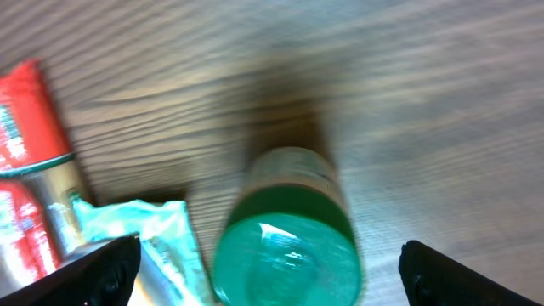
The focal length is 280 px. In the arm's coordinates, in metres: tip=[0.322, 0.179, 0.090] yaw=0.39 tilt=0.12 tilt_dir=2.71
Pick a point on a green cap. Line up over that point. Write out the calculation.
Green cap: at (287, 246)
Where the gripper would land: (270, 245)
Offset right in the image ≈ 0.006 m
Offset up in the image ≈ 0.000 m
Image right, in the arm's axes = (cos(yaw), sin(yaw)) = (cos(0.39), sin(0.39)) = (0.925, 0.380)
Image up, in the arm's axes = (-sin(yaw), cos(yaw)) = (-0.380, 0.925)
Move = offset right · image right + offset up · image up = 0.006 · (0.925, 0.380) + 0.000 · (-0.380, 0.925) = (0.006, 0.002) m
New position = tip + move = (0.322, 0.179) + (0.006, 0.002) = (0.328, 0.181) m
Length of the move = √(0.006² + 0.002²) = 0.006 m
Lined up before moving (within 0.02 m)? 0.006 < 0.02, so yes
